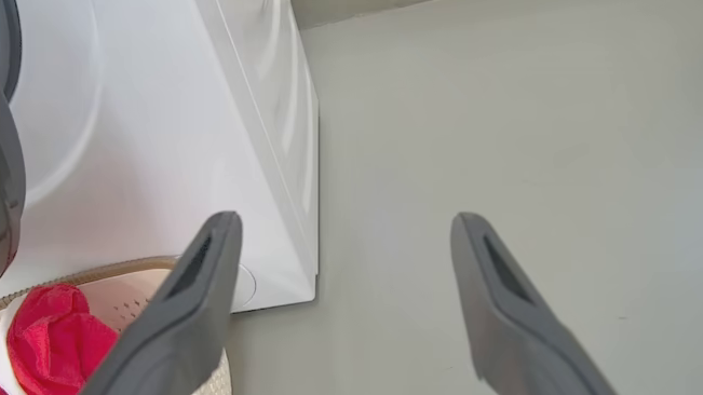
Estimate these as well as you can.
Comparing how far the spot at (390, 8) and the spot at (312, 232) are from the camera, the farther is the spot at (390, 8).
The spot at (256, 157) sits 47.7 cm from the camera.
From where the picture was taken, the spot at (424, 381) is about 55.5 cm away.
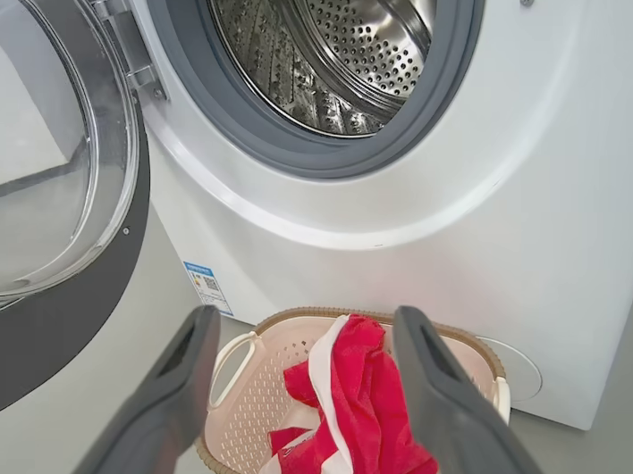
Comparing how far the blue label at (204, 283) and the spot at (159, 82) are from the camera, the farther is the blue label at (204, 283).
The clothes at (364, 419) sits 40.4 cm from the camera.
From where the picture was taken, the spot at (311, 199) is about 52.0 cm away.
